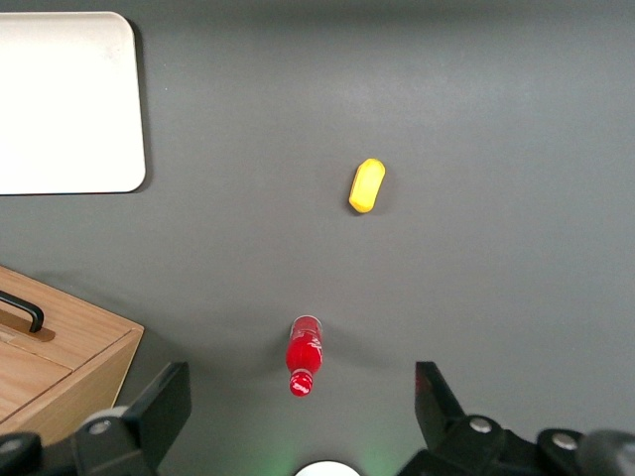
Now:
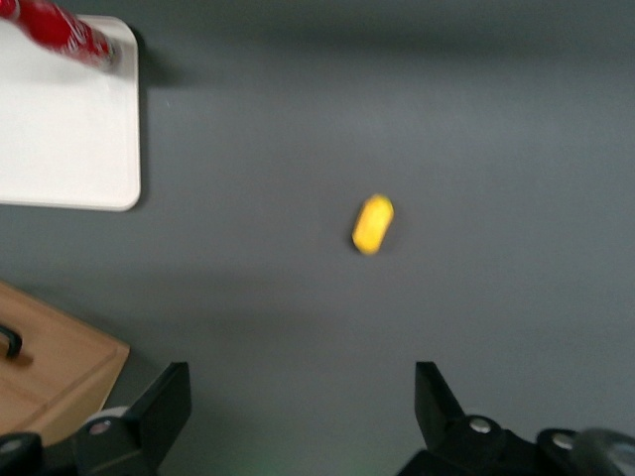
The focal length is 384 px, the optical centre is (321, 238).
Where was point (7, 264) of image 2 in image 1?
[22, 253]
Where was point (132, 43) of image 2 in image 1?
[128, 34]
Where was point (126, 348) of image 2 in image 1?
[140, 329]
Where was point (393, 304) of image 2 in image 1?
[392, 263]
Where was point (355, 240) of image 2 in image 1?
[350, 200]
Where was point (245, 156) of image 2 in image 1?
[242, 131]
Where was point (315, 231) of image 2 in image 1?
[312, 198]
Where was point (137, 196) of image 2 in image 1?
[143, 178]
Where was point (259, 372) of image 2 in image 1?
[270, 340]
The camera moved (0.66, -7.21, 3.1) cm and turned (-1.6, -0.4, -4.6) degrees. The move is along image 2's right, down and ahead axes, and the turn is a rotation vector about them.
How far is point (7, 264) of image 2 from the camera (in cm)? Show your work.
Match in image 1: (22, 253)
Lens distortion: small
Without the rotation = (22, 253) rotated by (1.6, 0.4, 4.6) degrees = (26, 218)
Shift in y = 218 - 264 = -46 px
Pixels from centre = 218 - 238 = -20 px
Depth = (focal length × move down - pixels from centre × move ahead) / shift = (384 × (-7.21) - (-20) × 3.1) / (-46) = (-2768.64 - (-62)) / (-46) = -2706.64 / (-46) = 58.8 cm
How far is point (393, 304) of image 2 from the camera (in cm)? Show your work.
Match in image 1: (392, 263)
Lens distortion: small
Without the rotation = (392, 263) rotated by (1.6, 0.4, 4.6) degrees = (393, 258)
Shift in y = 258 - 304 = -46 px
Pixels from centre = 258 - 238 = 20 px
Depth = (focal length × move down - pixels from centre × move ahead) / shift = (384 × (-7.21) - 20 × 3.1) / (-46) = (-2768.64 - 62) / (-46) = -2830.64 / (-46) = 61.5 cm
